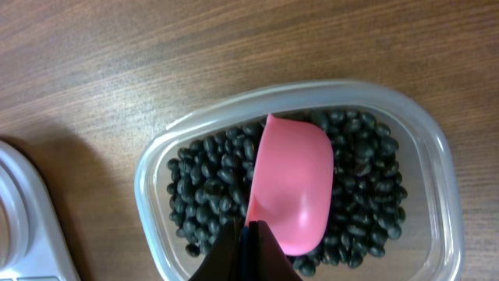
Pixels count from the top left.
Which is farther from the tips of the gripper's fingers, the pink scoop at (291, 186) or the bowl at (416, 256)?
the bowl
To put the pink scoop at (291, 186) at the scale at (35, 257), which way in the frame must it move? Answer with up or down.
down
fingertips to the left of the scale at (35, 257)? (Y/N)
N
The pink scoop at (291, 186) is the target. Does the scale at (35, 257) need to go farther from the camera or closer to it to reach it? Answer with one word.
closer
